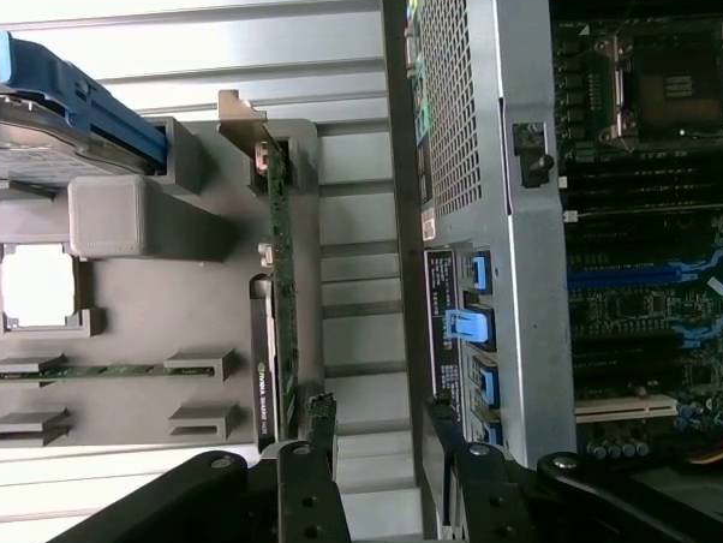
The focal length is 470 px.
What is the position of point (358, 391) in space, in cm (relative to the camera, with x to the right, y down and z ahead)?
(-0.2, 7.9, 31.4)

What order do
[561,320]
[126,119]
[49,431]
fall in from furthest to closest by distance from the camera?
[49,431], [126,119], [561,320]

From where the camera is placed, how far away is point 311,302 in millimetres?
307

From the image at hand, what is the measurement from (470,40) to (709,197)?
0.22m

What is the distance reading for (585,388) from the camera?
0.30 meters

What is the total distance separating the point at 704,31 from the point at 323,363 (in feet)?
1.04

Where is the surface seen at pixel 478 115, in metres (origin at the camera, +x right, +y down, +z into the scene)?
(0.041, -0.055, 0.167)

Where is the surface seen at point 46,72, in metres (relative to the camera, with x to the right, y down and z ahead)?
(-0.105, -0.066, 0.155)

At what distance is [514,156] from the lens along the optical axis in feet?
0.47

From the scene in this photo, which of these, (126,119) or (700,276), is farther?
(700,276)

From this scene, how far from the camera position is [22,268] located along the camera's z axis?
0.931 feet

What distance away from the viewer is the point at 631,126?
0.957 feet

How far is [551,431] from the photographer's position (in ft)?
0.47

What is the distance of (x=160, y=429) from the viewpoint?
302 millimetres

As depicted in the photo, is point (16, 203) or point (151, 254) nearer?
point (151, 254)

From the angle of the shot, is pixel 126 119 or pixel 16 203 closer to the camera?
pixel 126 119

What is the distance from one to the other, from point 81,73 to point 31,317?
178 mm

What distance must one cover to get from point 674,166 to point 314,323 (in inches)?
9.72

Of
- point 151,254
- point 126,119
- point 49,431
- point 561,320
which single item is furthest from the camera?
point 49,431

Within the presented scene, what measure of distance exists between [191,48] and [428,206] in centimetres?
18.8

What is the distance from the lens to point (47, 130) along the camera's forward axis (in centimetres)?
17.8

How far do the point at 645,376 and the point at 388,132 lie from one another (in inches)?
8.90

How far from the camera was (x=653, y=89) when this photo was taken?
0.29m
